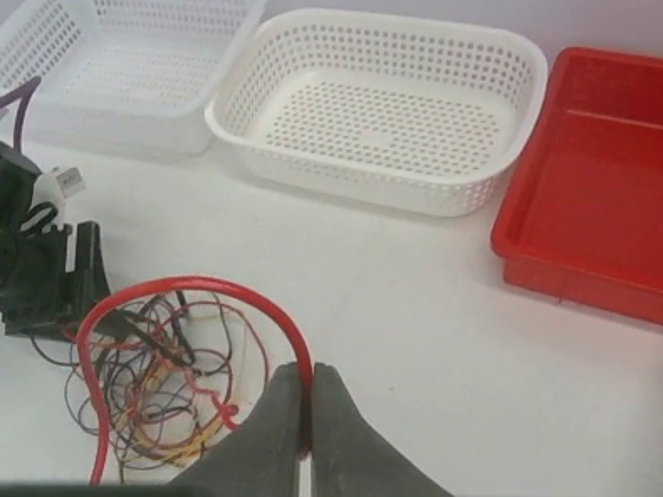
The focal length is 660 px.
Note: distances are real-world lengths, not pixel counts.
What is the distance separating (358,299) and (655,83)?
401 millimetres

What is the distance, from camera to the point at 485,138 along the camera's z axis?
0.79 meters

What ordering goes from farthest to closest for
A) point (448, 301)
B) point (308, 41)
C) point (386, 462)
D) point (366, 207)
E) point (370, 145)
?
1. point (308, 41)
2. point (370, 145)
3. point (366, 207)
4. point (448, 301)
5. point (386, 462)

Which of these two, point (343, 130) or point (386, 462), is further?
point (343, 130)

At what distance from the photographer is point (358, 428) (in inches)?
3.96

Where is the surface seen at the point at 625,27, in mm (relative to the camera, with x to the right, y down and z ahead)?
(316, -236, 733)

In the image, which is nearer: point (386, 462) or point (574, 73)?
point (386, 462)

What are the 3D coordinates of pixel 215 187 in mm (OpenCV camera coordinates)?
(-140, -74, 802)

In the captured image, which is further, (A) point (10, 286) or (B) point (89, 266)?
(B) point (89, 266)

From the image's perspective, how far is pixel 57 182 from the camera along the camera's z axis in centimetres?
61.6

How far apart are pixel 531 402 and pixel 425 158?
319 mm

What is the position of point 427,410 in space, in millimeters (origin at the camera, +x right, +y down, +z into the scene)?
(89, 150, 601)

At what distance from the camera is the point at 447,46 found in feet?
2.65

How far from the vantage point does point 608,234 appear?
691 mm

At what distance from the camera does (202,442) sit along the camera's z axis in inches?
23.75

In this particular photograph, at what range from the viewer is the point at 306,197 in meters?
0.78

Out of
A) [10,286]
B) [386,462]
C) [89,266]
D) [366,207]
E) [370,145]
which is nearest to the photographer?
[386,462]

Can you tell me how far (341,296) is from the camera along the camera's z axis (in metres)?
0.69

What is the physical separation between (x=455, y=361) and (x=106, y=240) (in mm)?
427

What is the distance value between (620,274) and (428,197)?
202mm

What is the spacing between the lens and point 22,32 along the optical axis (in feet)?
3.01

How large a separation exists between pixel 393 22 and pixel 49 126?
45.3cm

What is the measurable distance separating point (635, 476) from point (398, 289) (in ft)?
0.91
